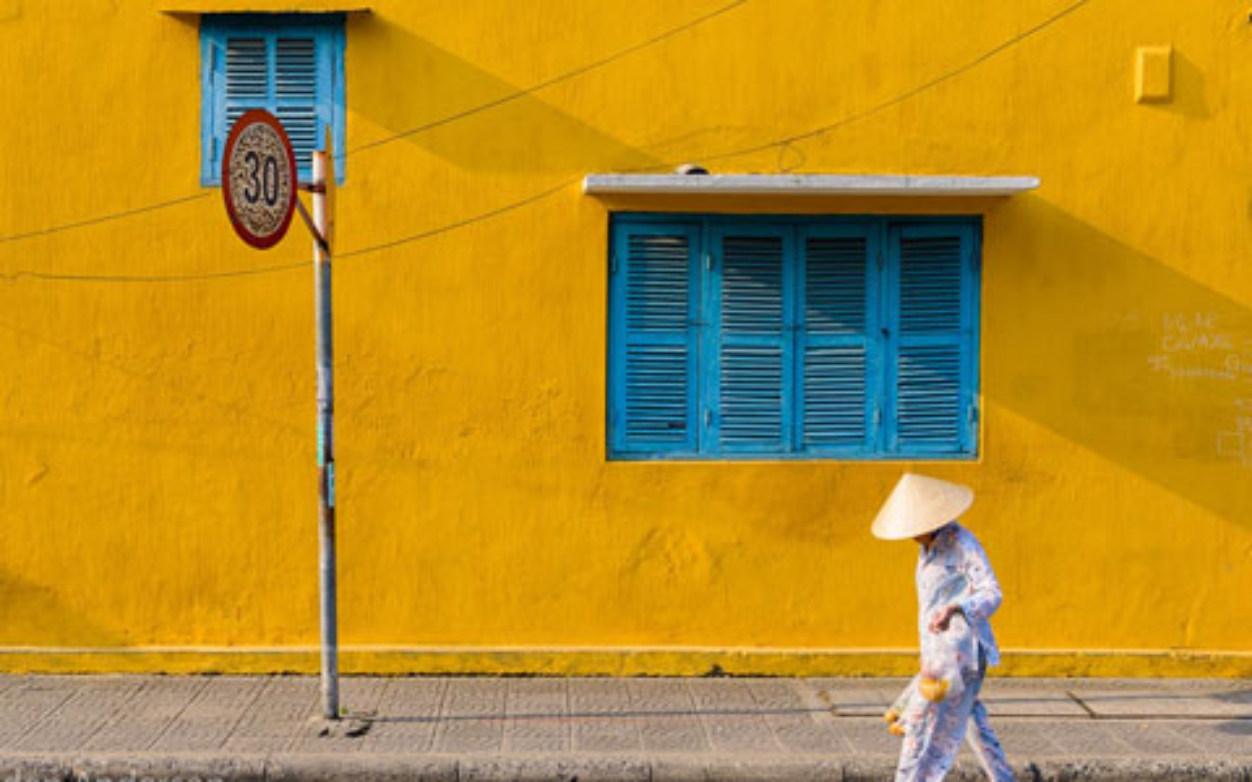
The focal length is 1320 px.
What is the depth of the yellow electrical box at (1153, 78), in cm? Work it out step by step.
Edge pixels: (1153, 45), (1153, 103)
True span ≈ 37.2 cm
Apparent span = 103 − 45 = 58 px
Depth = focal length × true span ÷ apparent span = 1320 × 37.2 ÷ 58 = 846.6 cm
